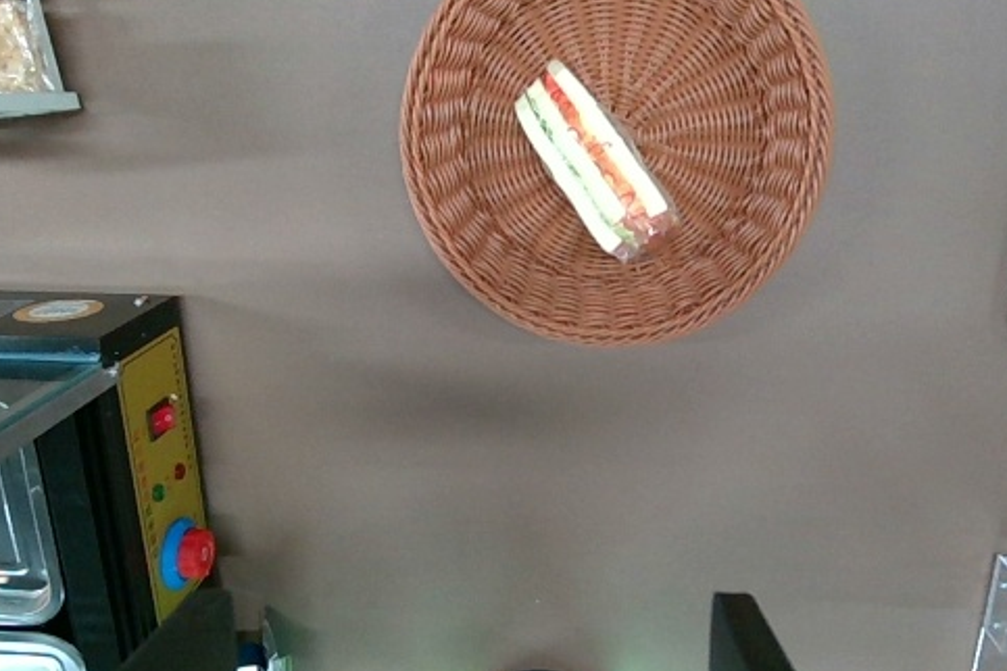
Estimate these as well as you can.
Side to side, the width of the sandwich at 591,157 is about 5.2 cm.
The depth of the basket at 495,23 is 56.6 cm.
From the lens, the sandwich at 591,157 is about 52.1 cm away.
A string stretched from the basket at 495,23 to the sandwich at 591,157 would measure 13.1 cm.
